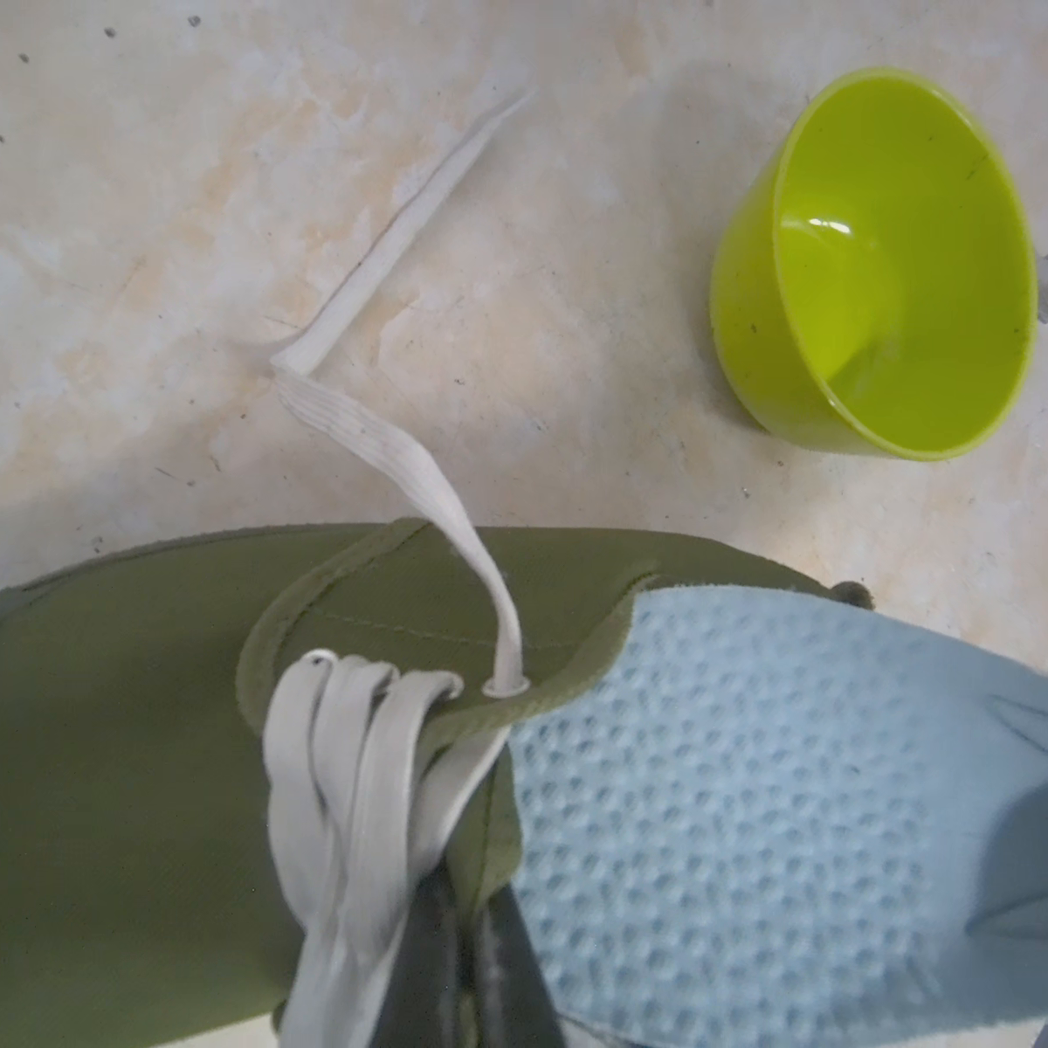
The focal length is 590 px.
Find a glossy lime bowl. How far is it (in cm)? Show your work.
Pixel: (872, 267)
Edges: (720, 246), (1034, 277)
Size in the image = √((1034 - 720)² + (277 - 246)²) = 316 px
True size ≈ 10.7 cm
Depth = focal length · true size / size in the image = 590 · 10.7 / 316 = 20.0 cm
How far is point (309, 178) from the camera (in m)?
0.174
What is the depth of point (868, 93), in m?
0.176
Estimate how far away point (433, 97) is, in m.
0.187
